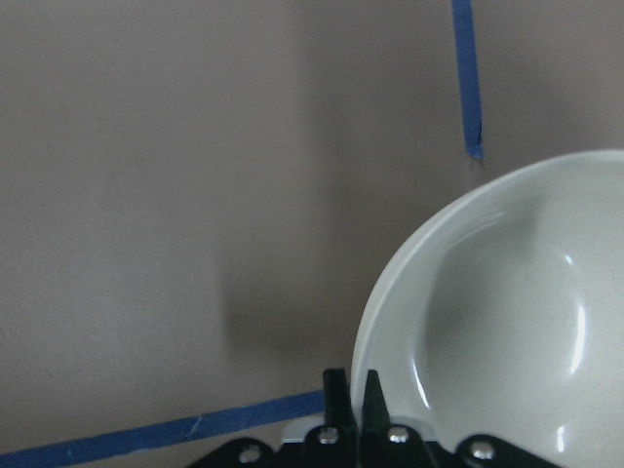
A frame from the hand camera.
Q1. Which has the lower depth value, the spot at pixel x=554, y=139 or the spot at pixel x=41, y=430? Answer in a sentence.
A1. The closer one is the spot at pixel x=41, y=430.

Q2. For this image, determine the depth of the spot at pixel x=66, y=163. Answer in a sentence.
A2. It's about 17.5 cm away.

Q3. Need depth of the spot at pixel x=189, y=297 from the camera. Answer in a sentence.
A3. I'd estimate 18.5 cm.

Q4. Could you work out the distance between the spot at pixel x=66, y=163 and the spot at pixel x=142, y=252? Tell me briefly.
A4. Approximately 4.4 cm.

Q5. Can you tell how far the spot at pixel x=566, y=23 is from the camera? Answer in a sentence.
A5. The spot at pixel x=566, y=23 sits about 21.5 cm away.

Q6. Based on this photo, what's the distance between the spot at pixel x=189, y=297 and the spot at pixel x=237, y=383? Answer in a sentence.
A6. I get 4.1 cm.

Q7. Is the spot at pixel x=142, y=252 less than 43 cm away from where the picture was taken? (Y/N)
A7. Y.

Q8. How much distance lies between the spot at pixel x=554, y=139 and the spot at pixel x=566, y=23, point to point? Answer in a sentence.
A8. I get 5.6 cm.

